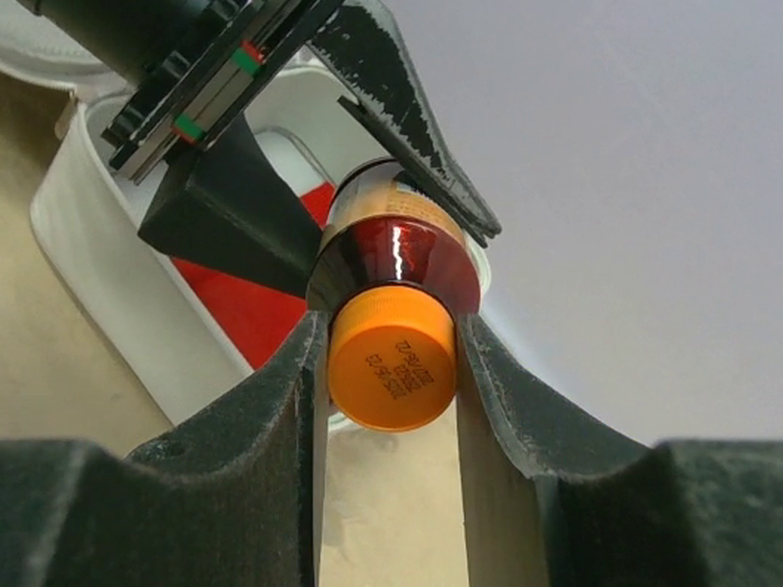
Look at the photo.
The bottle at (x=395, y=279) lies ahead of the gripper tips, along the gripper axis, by 6 millimeters.
